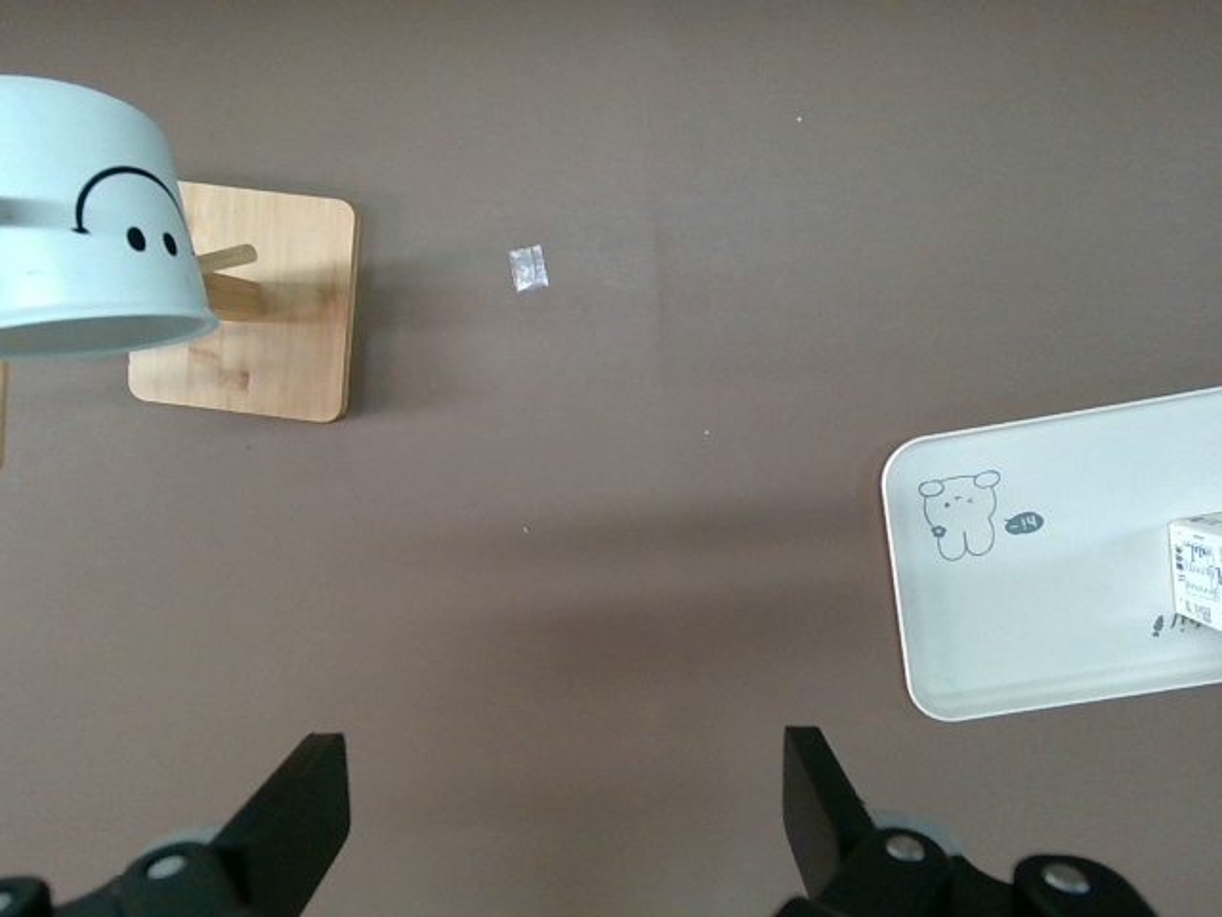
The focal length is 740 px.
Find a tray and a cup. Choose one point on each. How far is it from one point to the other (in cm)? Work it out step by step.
Tray: at (1032, 593), depth ~ 54.5 cm
Cup: at (86, 220), depth ~ 26.3 cm
Difference in the image plane ~ 53.0 cm
Depth difference = 54.5 - 26.3 = 28.2 cm
Total distance = sqrt(difference in the image plane**2 + depth difference**2) = sqrt(53.0**2 + 28.2**2) = 60.0 cm
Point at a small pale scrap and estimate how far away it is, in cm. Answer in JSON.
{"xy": [529, 272], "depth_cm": 53.0}
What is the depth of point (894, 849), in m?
0.104
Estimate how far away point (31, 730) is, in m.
0.585
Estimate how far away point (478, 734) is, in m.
0.574
